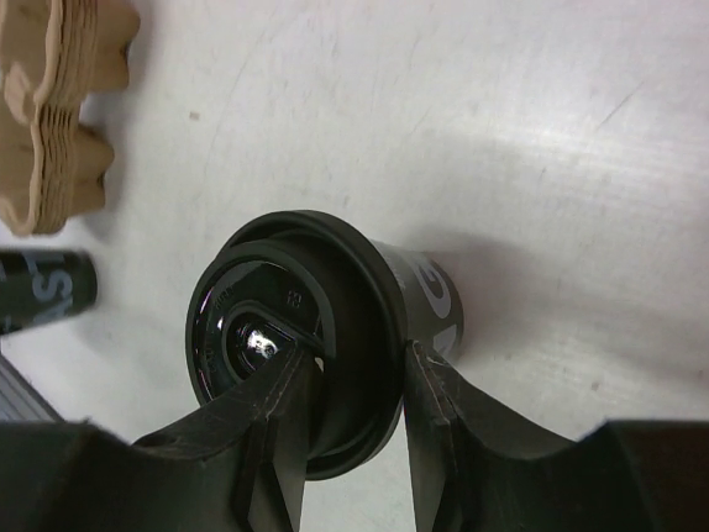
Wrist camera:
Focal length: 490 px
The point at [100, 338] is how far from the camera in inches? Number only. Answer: 18.2
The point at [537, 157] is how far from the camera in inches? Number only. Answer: 7.9
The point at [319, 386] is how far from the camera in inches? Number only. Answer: 5.2
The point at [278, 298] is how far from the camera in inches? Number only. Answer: 6.0
